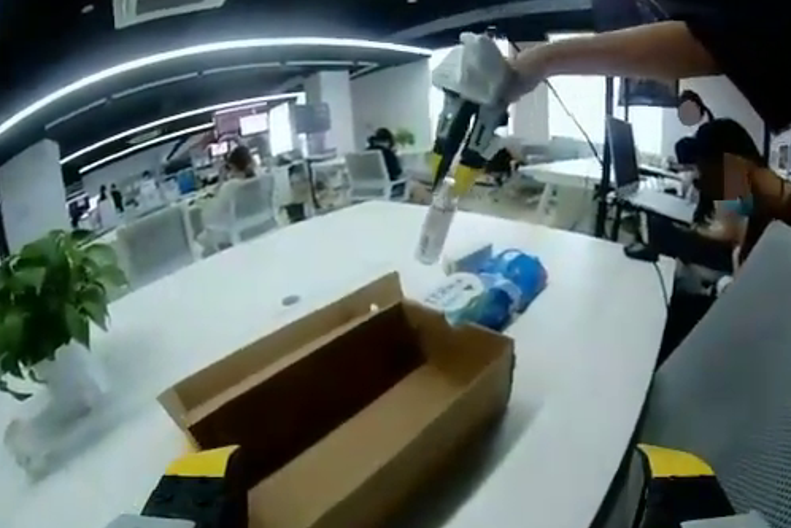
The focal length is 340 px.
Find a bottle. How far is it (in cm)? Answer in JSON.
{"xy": [442, 210], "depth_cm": 42.1}
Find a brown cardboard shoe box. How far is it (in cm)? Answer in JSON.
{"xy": [347, 409], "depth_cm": 36.4}
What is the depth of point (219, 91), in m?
4.343
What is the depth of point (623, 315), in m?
0.509
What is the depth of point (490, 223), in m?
0.976
